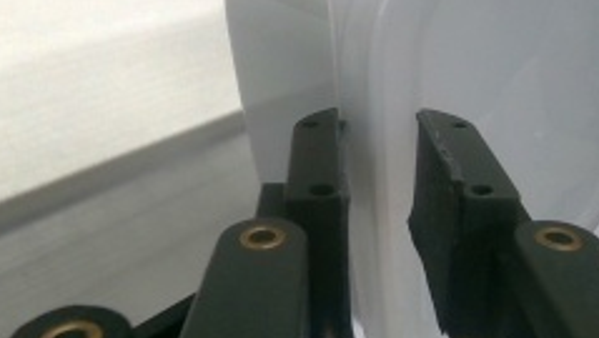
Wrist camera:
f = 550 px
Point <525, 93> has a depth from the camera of 15 centimetres.
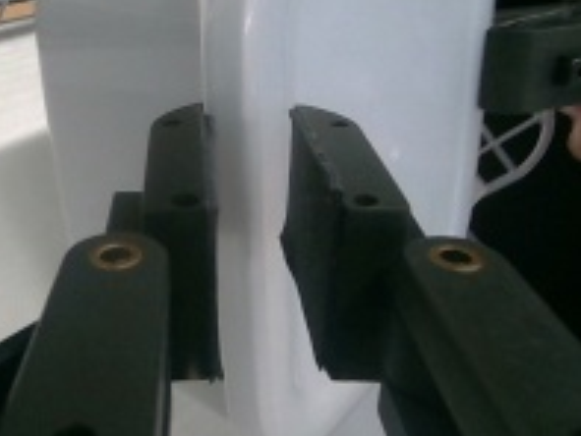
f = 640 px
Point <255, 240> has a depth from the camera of 12 centimetres.
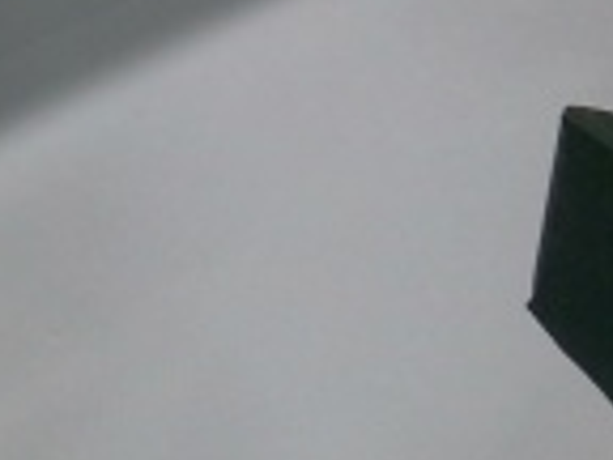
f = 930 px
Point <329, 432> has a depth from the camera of 22 centimetres.
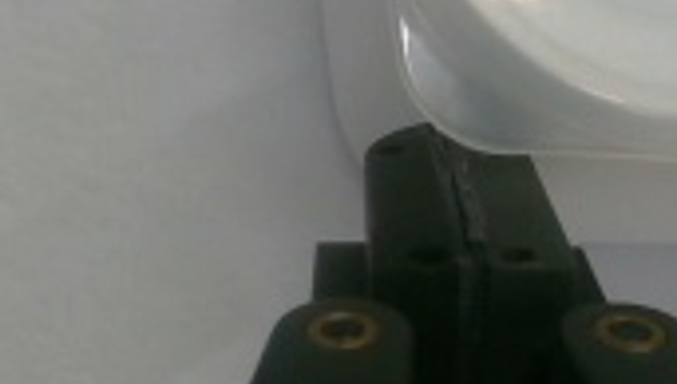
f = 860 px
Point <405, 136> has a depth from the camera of 12 centimetres.
